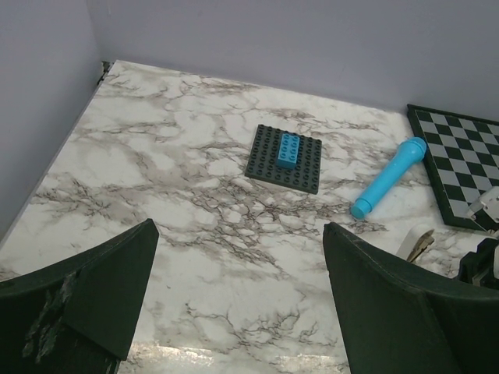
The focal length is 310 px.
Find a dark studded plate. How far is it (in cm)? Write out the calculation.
Pixel: (262, 167)
Edge pixels: (251, 150), (319, 167)
Apparent size = √((319 − 251)² + (167 − 150)²) = 70 px
True size ≈ 12.6 cm
Distance = focal length × true size / apparent size = 310 × 12.6 / 70 = 55.8 cm
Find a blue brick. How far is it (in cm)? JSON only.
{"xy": [290, 142], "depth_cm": 54.5}
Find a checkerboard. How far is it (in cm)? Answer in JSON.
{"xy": [461, 159], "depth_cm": 61.1}
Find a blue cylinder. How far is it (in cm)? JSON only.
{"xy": [411, 151], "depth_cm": 56.8}
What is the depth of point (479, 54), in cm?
59.6
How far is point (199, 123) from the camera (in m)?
0.579
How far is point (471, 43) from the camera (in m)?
0.580
